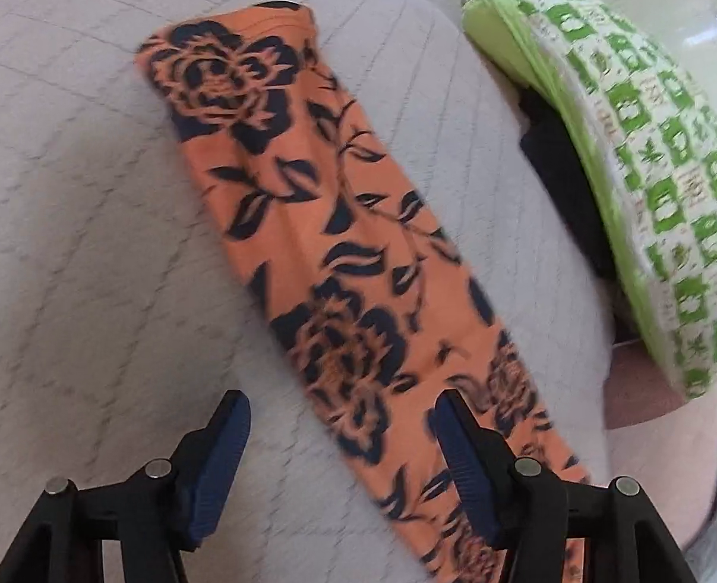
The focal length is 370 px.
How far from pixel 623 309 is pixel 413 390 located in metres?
0.407

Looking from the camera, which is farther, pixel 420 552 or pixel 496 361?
pixel 496 361

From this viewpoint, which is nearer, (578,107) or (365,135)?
(365,135)

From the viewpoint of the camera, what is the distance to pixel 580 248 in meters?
0.351

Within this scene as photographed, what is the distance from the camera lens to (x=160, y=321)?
11.0cm

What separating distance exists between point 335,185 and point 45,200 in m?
0.121

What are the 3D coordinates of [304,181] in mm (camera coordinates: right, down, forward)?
(-22, -45, 144)

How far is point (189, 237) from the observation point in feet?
0.402

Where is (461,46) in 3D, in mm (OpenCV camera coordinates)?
(112, -259, 313)

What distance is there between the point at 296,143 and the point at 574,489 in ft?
0.505

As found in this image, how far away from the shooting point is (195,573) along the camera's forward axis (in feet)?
0.293

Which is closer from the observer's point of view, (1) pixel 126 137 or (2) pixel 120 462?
(2) pixel 120 462

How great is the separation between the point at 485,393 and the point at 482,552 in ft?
0.332

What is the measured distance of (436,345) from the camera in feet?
0.592

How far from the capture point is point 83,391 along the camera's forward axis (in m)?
0.088

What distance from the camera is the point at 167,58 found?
11.5 centimetres

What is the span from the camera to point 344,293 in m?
0.149

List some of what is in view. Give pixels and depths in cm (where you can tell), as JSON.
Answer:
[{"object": "pale quilted bed", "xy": [15, 221]}, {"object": "garment", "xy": [318, 226], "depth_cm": 14.6}]
